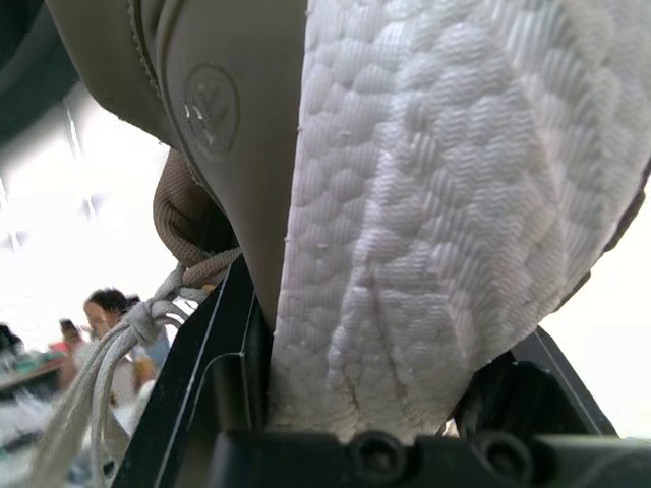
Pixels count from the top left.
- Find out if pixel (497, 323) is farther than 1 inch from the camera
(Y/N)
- Y
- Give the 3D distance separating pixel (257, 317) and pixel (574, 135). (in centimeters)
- 6.4 centimeters
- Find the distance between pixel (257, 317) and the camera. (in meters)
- 0.069 meters
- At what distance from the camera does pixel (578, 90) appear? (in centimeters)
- 6.7 centimeters
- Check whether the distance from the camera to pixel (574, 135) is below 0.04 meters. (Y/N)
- N
